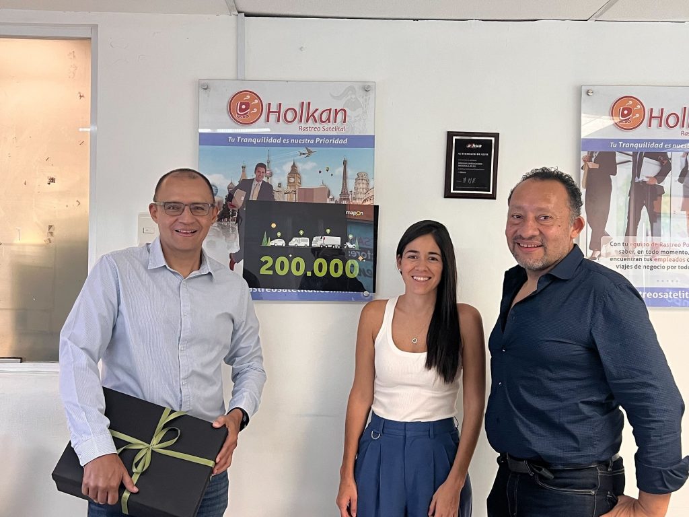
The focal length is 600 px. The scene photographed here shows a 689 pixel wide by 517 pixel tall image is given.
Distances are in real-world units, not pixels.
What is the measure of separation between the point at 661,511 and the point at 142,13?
8.07ft

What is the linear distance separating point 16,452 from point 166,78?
5.31 ft

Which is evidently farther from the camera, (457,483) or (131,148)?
(131,148)

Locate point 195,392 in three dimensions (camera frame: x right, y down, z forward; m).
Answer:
(-0.45, 0.40, 1.81)

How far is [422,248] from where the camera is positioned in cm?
203

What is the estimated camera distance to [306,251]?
241 cm

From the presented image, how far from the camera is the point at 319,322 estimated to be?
2.44 metres

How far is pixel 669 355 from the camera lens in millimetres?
2438

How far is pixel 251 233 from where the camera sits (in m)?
2.41

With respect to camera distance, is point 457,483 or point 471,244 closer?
point 457,483

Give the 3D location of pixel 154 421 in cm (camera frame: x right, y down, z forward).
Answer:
(-52, 45, 165)

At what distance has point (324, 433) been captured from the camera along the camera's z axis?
2439 millimetres

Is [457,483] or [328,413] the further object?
[328,413]

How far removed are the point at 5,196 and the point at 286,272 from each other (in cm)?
122

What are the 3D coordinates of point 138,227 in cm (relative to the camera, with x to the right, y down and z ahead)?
(-82, -12, 240)

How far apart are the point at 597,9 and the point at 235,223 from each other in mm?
1631

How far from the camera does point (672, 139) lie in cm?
242

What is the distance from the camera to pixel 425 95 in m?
2.43

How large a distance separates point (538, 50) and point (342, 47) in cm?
79

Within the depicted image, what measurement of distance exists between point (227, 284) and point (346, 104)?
917mm

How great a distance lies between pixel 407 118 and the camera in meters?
2.43
